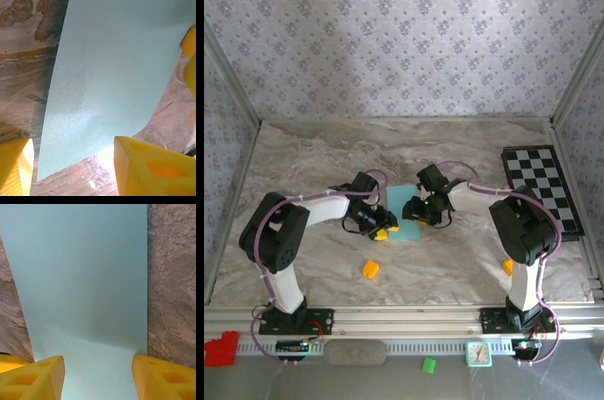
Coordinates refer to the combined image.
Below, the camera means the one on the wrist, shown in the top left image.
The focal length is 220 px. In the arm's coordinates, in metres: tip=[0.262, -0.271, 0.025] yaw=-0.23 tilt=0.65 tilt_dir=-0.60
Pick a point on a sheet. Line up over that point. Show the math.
Sheet: pixel (122, 44)
Where the gripper would land: (58, 131)
Gap right in the image ≈ 0.033 m
Gap up in the image ≈ 0.035 m
Image right, in the arm's axes = (cos(yaw), sin(yaw)) = (cos(-0.23), sin(-0.23)) = (0.974, -0.228)
Image up, in the arm's axes = (-sin(yaw), cos(yaw)) = (0.228, 0.974)
Move = gap right × image right + gap up × image up = 0.033 × (0.974, -0.228) + 0.035 × (0.228, 0.974) = (0.040, 0.027) m
Goal = tip + move = (0.262, -0.271) + (0.040, 0.027) = (0.302, -0.244) m
Distance to move = √(0.040² + 0.027²) = 0.048 m
Already lined up (within 0.02 m)? 0.048 ≥ 0.02, so no
